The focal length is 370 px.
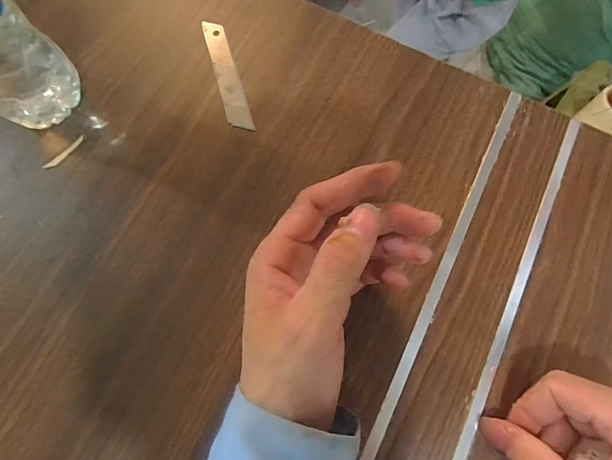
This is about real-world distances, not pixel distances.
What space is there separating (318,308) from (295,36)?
24.8 cm

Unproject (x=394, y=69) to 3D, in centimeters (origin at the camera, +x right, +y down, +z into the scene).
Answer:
(7.2, -12.9, 30.1)

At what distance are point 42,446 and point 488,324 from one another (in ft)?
0.943

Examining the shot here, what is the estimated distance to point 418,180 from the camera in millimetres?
273

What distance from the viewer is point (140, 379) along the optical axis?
232mm

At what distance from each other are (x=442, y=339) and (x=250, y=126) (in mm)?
202

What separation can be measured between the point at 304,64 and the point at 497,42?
4.335 ft

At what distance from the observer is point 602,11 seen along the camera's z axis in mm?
1009

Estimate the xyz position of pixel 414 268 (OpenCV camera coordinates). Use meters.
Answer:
(0.074, 0.027, 0.254)

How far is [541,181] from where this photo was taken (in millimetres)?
278

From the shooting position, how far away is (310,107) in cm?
29.1

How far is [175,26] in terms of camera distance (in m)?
0.306

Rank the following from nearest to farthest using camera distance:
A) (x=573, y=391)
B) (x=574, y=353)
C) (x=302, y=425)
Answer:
1. (x=302, y=425)
2. (x=573, y=391)
3. (x=574, y=353)

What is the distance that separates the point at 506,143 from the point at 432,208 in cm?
8.2

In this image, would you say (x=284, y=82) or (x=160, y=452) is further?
(x=284, y=82)

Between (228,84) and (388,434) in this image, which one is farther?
(228,84)

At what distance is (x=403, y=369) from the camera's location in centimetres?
23.8

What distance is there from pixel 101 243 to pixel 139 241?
0.083 feet

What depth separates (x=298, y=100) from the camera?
291 millimetres

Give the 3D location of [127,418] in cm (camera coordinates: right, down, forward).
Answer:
(-10.8, 11.4, 22.5)

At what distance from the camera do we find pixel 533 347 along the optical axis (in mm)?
244

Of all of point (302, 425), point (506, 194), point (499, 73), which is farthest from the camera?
point (499, 73)

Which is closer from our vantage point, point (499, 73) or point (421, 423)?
point (421, 423)
